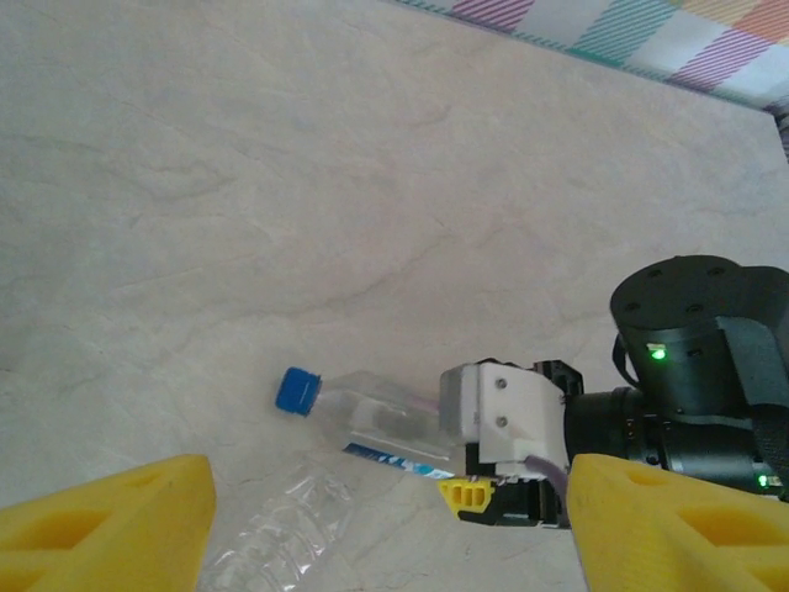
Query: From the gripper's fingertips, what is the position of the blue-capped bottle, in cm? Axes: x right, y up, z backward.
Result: -1.4, -5.6, -26.7
